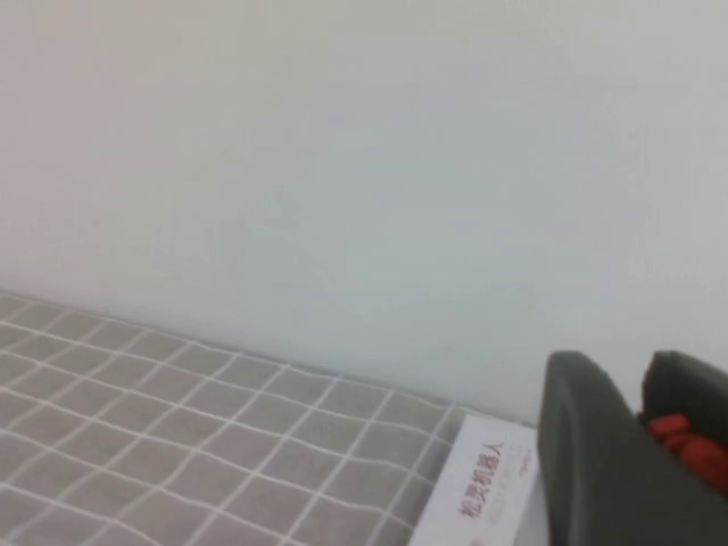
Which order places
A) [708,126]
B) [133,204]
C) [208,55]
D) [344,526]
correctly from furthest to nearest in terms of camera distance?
1. [133,204]
2. [208,55]
3. [344,526]
4. [708,126]

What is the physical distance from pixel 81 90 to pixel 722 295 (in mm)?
493

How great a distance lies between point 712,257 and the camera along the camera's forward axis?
40.5cm

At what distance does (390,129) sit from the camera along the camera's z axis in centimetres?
45.6

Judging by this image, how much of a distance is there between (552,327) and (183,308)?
1.087 ft

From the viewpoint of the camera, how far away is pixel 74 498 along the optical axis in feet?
1.445

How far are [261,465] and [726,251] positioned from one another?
0.317 meters

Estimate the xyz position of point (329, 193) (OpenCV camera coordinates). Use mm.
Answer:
(-19, -63, 502)

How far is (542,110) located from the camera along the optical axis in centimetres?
40.9

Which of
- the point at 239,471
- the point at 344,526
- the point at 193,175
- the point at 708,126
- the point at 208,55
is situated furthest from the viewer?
the point at 193,175

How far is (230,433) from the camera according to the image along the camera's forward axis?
0.495 m

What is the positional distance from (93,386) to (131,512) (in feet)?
0.526

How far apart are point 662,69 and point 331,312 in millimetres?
292

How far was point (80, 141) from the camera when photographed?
1.932ft

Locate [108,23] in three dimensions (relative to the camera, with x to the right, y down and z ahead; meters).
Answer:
(-0.184, -0.193, 0.519)

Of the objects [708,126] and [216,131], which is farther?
[216,131]

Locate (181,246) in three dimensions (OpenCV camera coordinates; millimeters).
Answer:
(-150, -30, 594)

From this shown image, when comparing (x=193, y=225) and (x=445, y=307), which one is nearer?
(x=445, y=307)

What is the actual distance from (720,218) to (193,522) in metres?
0.356

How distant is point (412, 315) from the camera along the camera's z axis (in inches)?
20.38

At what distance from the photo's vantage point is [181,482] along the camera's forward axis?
17.76 inches

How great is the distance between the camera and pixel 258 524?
1.363 ft

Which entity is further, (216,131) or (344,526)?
(216,131)
